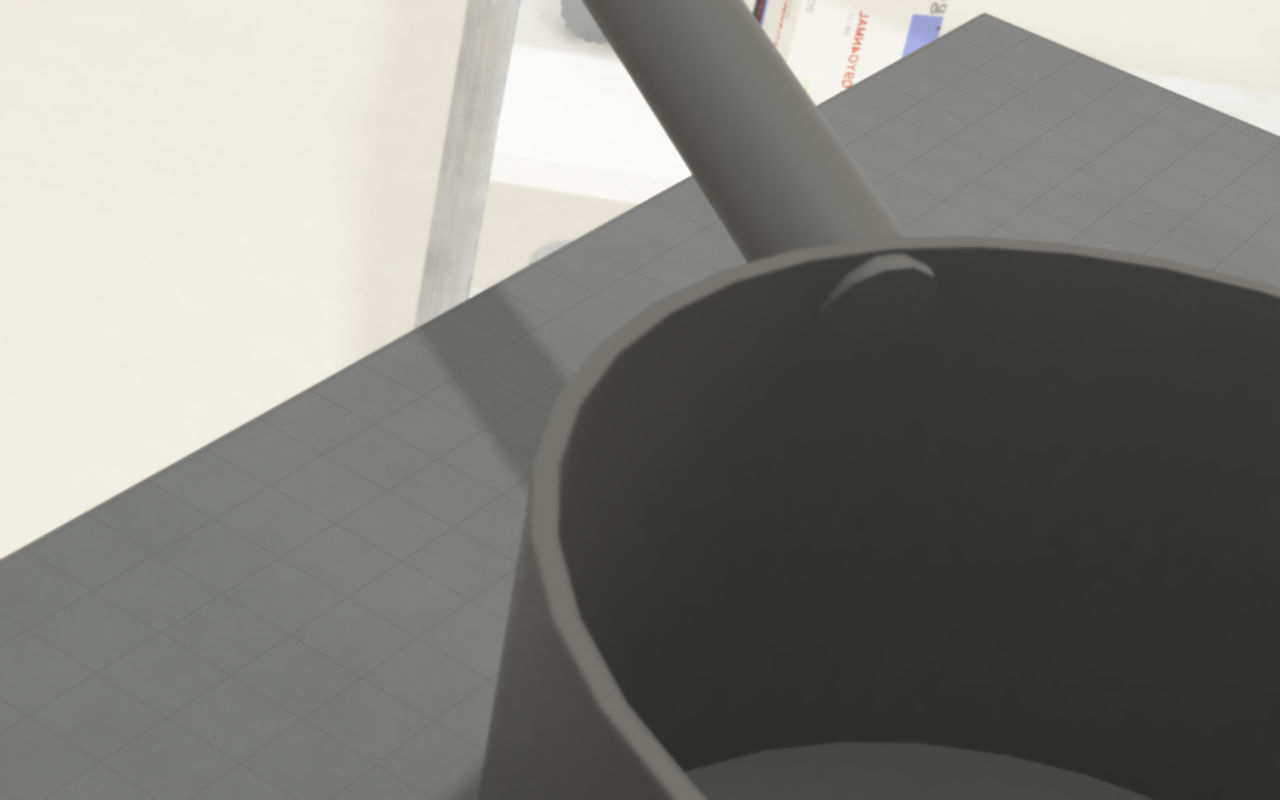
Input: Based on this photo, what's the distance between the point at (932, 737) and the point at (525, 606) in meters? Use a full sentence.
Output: Taking depth into account, the point at (932, 737) and the point at (525, 606) are 0.144 m apart.
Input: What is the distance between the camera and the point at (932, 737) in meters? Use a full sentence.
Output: The point at (932, 737) lies at roughly 0.415 m from the camera.
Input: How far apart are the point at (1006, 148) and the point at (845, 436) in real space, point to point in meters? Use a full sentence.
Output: The distance separating the point at (1006, 148) and the point at (845, 436) is roughly 0.264 m.
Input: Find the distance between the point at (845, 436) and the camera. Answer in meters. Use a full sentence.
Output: Seen from the camera, the point at (845, 436) lies at a depth of 0.377 m.
